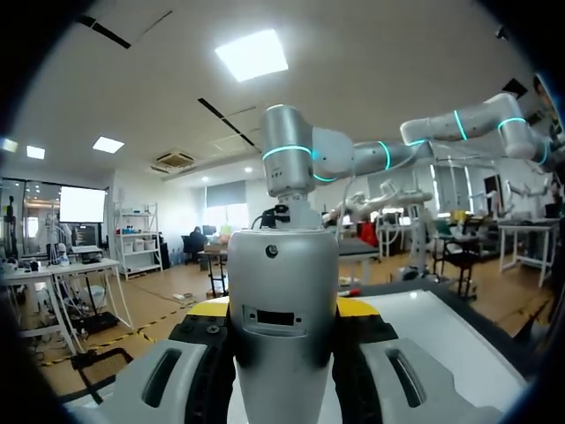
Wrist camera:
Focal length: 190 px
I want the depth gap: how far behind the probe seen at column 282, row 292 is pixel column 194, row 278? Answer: 3.32 metres.
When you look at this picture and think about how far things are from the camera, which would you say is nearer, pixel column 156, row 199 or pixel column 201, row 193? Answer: Pixel column 156, row 199.
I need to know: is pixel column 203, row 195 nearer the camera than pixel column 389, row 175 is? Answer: No.
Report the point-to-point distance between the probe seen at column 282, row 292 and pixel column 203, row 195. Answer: 6.28 metres.
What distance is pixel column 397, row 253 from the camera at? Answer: 4.22 metres.
